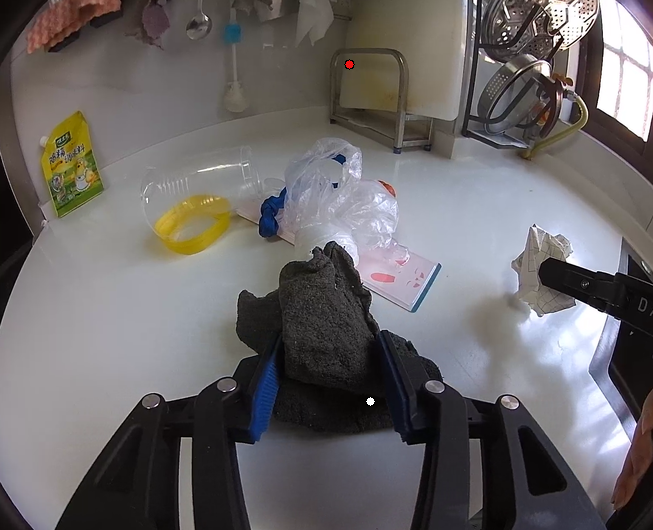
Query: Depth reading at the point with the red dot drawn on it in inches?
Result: 15.0 inches
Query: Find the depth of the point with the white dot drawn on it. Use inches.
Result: 4.2 inches
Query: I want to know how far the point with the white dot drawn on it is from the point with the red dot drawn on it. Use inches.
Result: 20.5 inches
